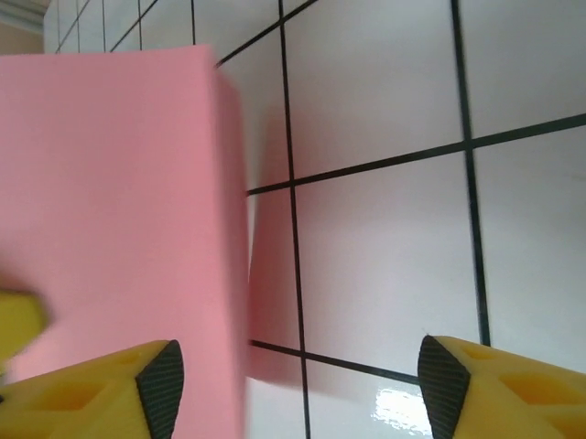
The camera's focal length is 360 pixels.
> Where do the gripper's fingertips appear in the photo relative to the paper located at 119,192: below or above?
below
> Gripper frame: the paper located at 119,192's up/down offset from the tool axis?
up: 1.9 cm
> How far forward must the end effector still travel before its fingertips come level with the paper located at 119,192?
6.7 cm
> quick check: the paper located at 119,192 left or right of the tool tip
left
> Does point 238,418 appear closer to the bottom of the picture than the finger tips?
yes
